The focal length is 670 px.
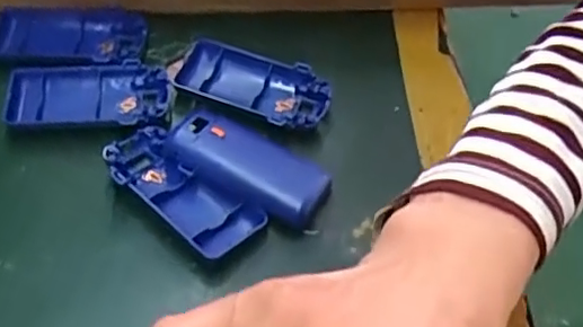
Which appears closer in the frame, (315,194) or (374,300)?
(374,300)

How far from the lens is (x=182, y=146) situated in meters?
0.374

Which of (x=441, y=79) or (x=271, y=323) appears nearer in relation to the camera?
(x=271, y=323)

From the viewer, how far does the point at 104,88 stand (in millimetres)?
415

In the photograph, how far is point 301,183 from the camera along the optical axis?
14.54 inches

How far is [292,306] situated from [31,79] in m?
0.284

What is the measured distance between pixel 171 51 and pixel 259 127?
0.094 meters

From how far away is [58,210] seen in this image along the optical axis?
0.361 m

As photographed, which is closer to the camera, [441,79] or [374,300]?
[374,300]

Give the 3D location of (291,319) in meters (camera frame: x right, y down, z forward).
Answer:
(0.000, 0.043, 0.186)

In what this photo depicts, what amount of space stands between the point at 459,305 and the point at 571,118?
0.106 meters

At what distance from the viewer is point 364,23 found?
0.504m

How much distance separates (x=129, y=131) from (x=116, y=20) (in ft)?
0.323

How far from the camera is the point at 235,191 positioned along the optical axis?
36.6 cm

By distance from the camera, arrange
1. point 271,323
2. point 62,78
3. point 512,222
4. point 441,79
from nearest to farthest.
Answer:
1. point 271,323
2. point 512,222
3. point 62,78
4. point 441,79

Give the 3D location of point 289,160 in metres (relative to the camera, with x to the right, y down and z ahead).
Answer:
(-0.001, -0.002, 0.381)

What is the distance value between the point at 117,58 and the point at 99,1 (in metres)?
0.058

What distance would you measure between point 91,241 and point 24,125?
3.39 inches

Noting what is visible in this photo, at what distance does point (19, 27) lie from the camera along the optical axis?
0.442 meters

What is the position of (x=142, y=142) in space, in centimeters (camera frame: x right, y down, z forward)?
(-8.7, -1.2, 38.8)

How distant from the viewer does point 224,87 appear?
0.417 metres

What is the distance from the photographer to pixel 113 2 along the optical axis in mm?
449

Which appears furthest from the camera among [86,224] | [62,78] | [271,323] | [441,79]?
[441,79]
